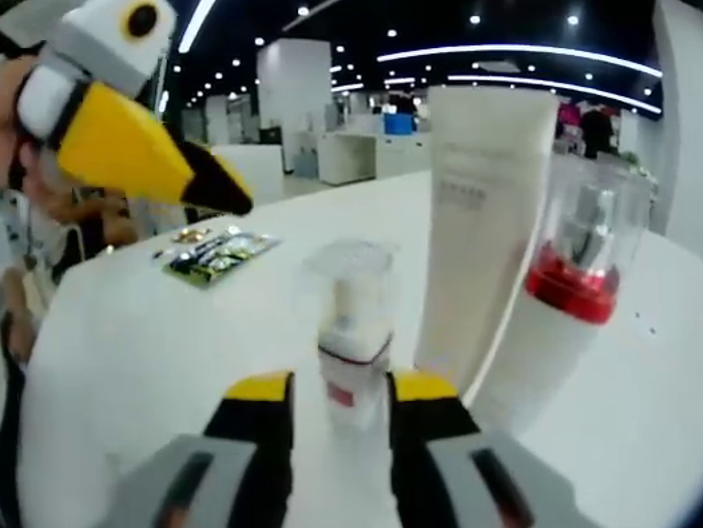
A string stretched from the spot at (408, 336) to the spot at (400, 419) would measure 167 millimetres.
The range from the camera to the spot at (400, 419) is 76 millimetres.
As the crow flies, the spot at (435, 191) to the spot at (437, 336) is 75 millimetres.
